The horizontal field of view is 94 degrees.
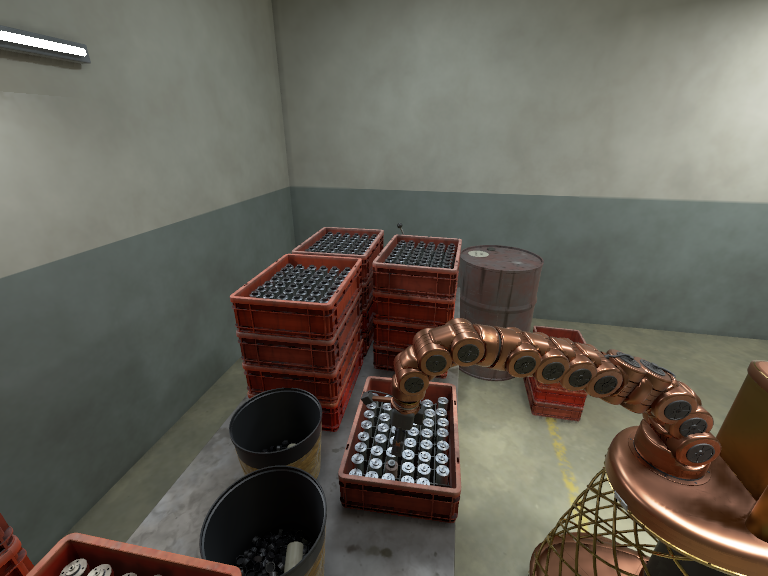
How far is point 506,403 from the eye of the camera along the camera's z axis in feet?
8.06

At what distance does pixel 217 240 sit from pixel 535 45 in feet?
9.10

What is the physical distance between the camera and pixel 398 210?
3.42 metres

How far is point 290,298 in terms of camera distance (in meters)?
1.10

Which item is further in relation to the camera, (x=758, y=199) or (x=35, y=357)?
(x=758, y=199)

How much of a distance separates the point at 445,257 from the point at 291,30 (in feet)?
9.14

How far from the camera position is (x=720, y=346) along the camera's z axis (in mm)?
3123

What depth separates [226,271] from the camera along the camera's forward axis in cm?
266.6

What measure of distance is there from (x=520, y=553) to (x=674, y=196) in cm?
293.4

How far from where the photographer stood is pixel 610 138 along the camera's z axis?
2.86 metres

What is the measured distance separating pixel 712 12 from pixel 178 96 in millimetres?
3547

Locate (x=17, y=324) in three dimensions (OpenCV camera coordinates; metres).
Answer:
(-1.426, 0.142, 1.396)

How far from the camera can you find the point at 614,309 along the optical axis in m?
3.39

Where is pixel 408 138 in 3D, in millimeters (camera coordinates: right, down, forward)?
(215, -1315, 3156)

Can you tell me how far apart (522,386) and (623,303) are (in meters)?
1.53

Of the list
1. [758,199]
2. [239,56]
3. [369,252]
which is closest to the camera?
[369,252]

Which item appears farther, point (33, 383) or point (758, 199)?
point (758, 199)

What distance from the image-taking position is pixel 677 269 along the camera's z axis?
123.59 inches

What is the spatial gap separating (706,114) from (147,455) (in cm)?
442.9

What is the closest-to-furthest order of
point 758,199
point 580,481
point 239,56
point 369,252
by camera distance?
point 369,252, point 580,481, point 239,56, point 758,199

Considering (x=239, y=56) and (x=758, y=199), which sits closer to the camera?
(x=239, y=56)

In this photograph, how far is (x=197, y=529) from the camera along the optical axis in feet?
2.85

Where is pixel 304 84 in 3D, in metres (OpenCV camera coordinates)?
(-0.698, -1.788, 3.152)
